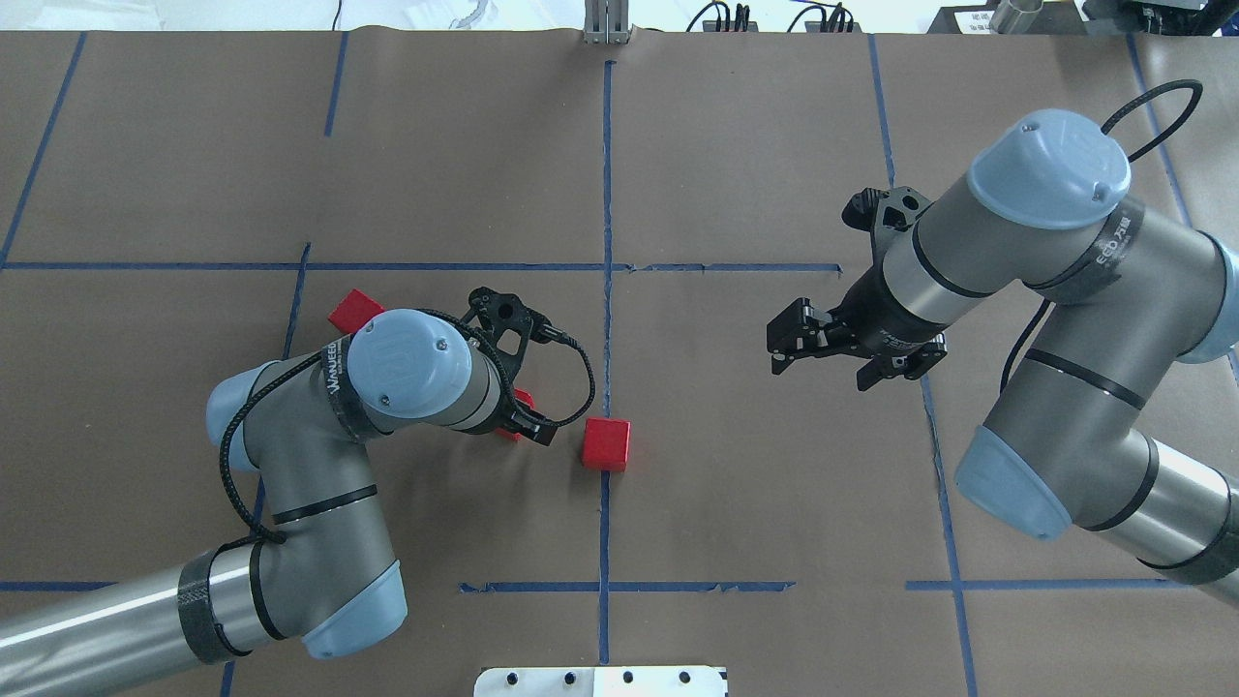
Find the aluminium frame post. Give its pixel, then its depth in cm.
(604, 21), 99.3 cm
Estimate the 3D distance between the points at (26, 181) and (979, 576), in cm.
132.8
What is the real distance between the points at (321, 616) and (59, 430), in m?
0.580
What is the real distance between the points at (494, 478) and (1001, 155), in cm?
60.7
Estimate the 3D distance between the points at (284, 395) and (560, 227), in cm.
50.5
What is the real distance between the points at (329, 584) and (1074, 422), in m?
0.508
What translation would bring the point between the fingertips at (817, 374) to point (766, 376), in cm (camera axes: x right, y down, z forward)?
-1.4, 0.9, 17.4
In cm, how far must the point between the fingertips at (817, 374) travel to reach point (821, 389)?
17.6
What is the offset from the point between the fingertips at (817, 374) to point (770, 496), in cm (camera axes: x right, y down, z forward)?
-2.0, 14.7, 11.8
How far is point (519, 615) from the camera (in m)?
0.743
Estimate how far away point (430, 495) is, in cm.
79.1
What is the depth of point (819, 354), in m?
0.606
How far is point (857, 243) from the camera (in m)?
0.915
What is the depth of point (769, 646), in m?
0.736
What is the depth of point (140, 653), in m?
0.458
